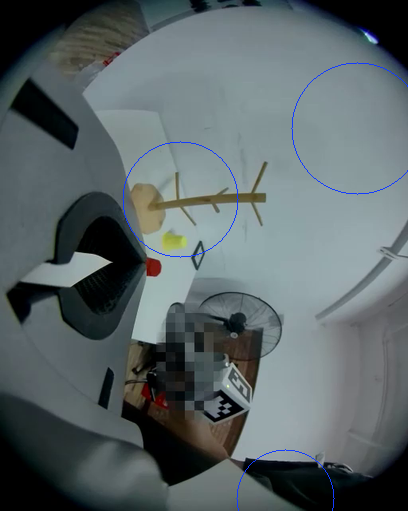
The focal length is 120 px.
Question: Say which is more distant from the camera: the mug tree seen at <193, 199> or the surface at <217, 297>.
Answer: surface at <217, 297>

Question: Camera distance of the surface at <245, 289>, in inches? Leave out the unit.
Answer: 43.1

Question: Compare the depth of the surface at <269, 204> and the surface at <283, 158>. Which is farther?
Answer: surface at <269, 204>

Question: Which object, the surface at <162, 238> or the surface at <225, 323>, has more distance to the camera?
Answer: surface at <225, 323>

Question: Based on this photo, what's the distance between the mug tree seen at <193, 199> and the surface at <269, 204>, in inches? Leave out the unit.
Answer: 15.2

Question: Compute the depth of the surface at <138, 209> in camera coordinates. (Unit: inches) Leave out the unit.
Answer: 12.2

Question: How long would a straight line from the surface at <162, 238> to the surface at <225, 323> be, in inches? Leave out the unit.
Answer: 39.5

